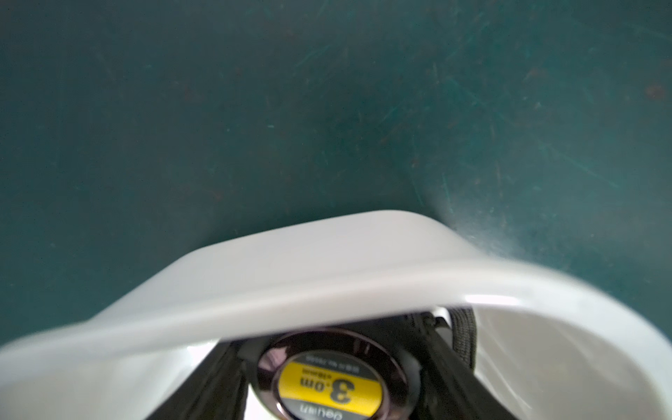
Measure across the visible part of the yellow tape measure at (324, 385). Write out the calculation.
Physical size ~ 3.0 cm
Endpoints: (277, 385), (382, 385)
Size in the image = 382 - 277 = 105 px
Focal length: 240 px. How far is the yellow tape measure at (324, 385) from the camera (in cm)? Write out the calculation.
Distance from the camera = focal length * physical size / size in the image = 240 * 3.0 / 105 = 6.9 cm
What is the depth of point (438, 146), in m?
0.091
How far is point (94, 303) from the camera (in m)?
0.117
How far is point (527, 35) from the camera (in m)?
0.080
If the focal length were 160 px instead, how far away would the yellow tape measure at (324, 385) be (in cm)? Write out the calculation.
Distance from the camera = focal length * physical size / size in the image = 160 * 3.0 / 105 = 4.6 cm
